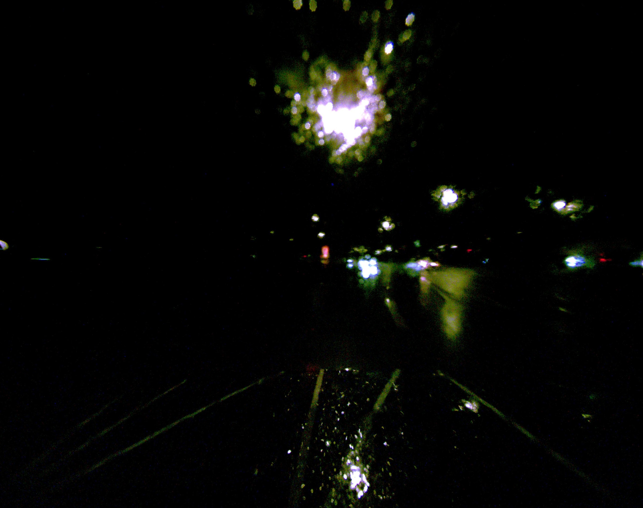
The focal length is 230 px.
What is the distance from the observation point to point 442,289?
35.7 feet

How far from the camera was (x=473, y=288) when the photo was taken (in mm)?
11097

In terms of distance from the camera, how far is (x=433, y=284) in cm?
1269

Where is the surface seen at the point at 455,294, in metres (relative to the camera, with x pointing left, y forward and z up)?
(-5.39, 9.20, -1.55)

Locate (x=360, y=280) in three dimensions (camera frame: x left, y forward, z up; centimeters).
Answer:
(-245, 1475, -157)

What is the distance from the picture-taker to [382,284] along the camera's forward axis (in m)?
12.6

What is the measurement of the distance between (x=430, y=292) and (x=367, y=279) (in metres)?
5.80

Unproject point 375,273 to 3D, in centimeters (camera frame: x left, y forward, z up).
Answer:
(-487, 2097, -159)

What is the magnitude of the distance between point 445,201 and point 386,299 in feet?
107

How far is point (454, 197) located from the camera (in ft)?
110

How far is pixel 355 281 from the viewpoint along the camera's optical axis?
1438 centimetres

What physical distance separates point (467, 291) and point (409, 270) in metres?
16.2

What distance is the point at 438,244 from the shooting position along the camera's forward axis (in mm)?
35704

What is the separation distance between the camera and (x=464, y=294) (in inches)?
367

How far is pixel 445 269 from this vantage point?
26.7 m
